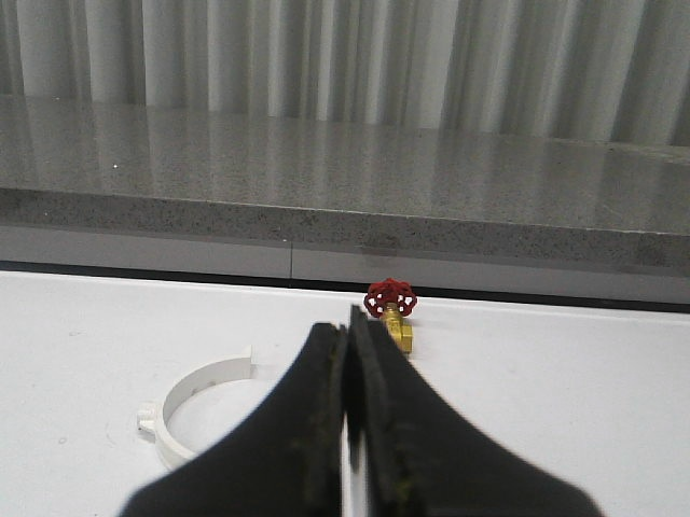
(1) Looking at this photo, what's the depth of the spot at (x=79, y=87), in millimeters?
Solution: 1159 millimetres
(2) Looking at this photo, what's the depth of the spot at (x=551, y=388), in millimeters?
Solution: 455 millimetres
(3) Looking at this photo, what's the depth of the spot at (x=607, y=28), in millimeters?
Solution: 1092 millimetres
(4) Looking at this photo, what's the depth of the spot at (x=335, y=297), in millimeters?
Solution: 583 millimetres
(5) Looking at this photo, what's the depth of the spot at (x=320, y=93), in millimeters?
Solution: 1119 millimetres
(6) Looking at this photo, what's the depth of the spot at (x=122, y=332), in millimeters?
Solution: 493 millimetres
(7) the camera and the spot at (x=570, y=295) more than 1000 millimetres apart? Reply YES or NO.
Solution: NO
